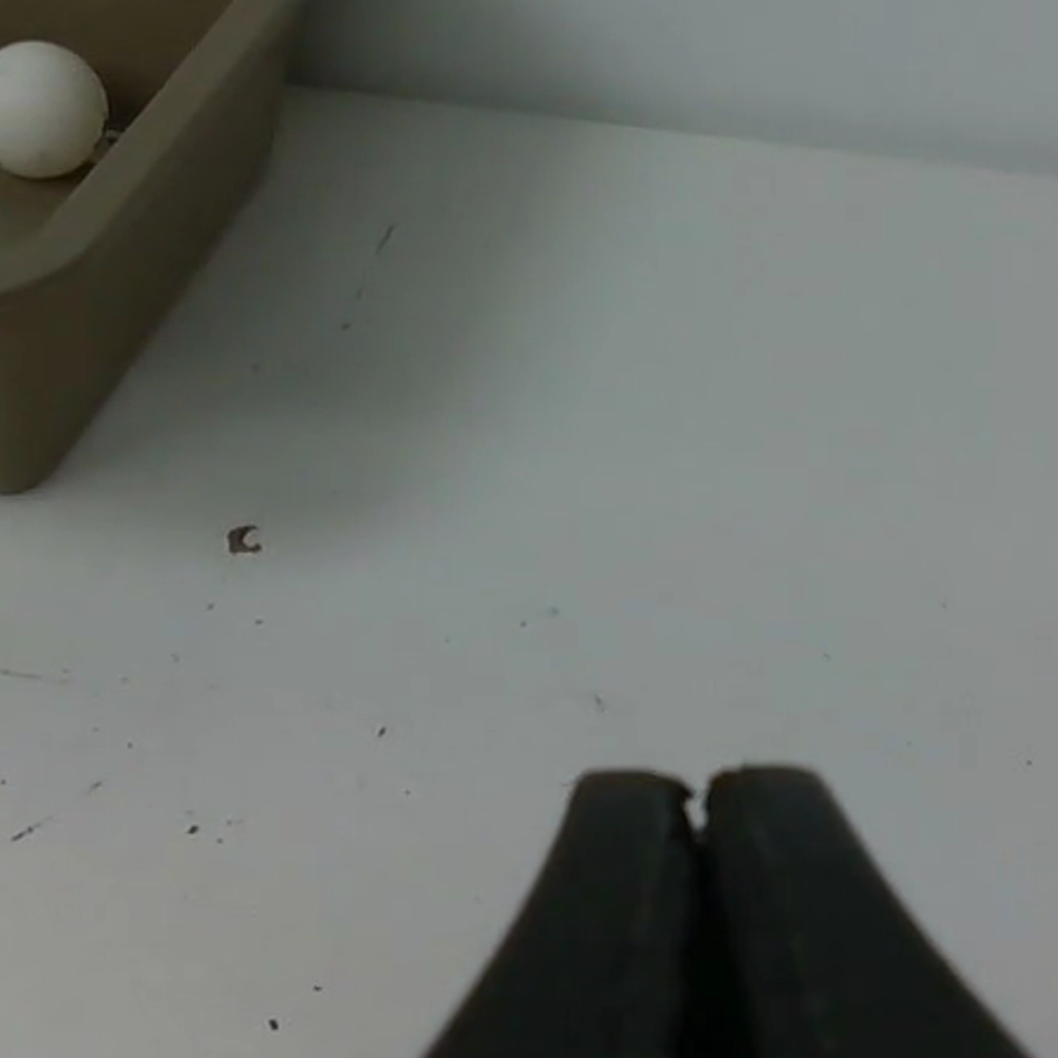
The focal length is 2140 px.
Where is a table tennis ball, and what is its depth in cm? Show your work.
Pixel: (29, 102)
Edge pixels: (6, 167), (66, 49)
Span in pixels = sqrt((66 - 6)**2 + (167 - 49)**2) = 132 px
Actual span ~ 3.9 cm
Distance from the camera = focal length * actual span / span in pixels = 2140 * 3.9 / 132 = 63.2 cm
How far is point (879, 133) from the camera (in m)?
0.669
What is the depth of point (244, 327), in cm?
59.3
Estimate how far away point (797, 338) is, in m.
0.593
